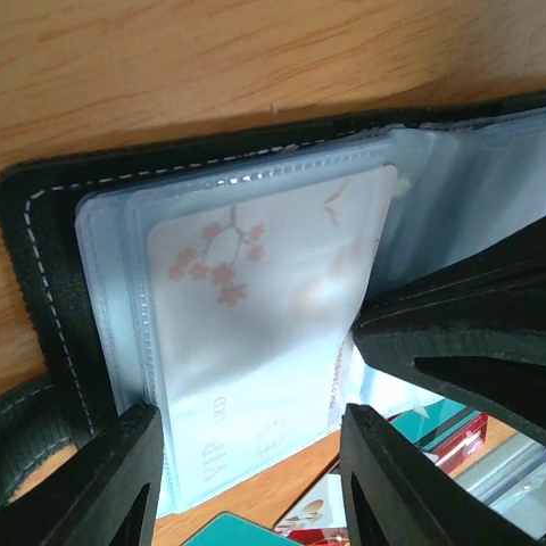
[request] Work out how far left or right the teal credit card seen at [226, 529] is from the claw.
[reply] left 0.9 cm
[request] Based on the hand-eye camera, up or down to aim at the teal credit card seen at [226, 529]?
A: up B: down
[reply] B
[request] Forward distance along the approach axis, fingertips to the teal credit card seen at [226, 529]?
A: 3.2 cm B: 6.6 cm
[reply] A
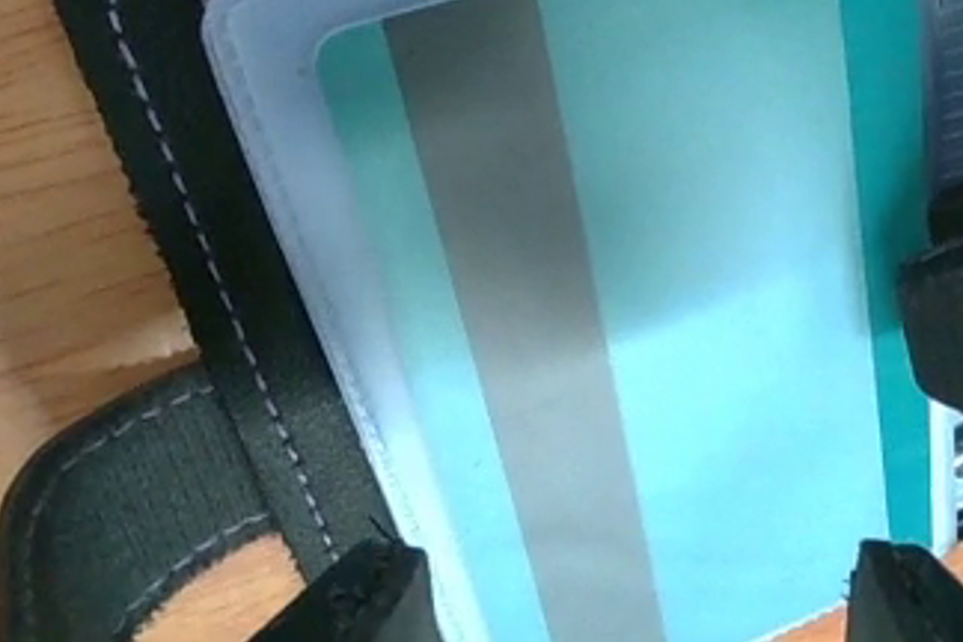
[request] Based on the hand-eye camera, up or down to aim at the teal credit card seen at [637, 164]?
A: down B: up
[reply] B
[request] Forward distance along the approach axis, fingertips to the teal credit card seen at [637, 164]?
A: 7.7 cm B: 2.4 cm C: 4.3 cm
[reply] B
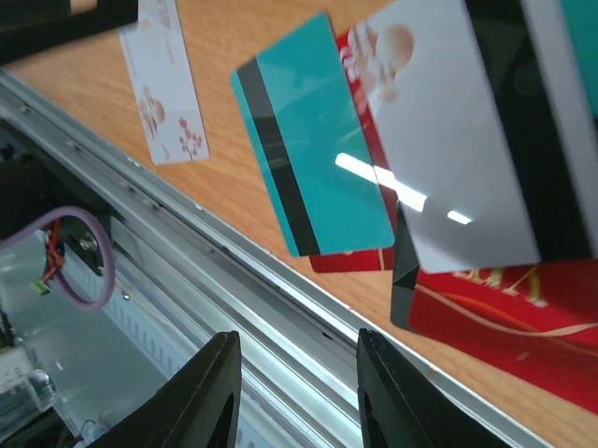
[request] Based on the hand-eye camera, up or down to aim at the white card seen at [152, 44]?
A: down B: up
[reply] B
[request] Forward distance along the approach axis, fingertips to the white card seen at [152, 44]?
A: 7.4 cm B: 13.4 cm
[reply] B
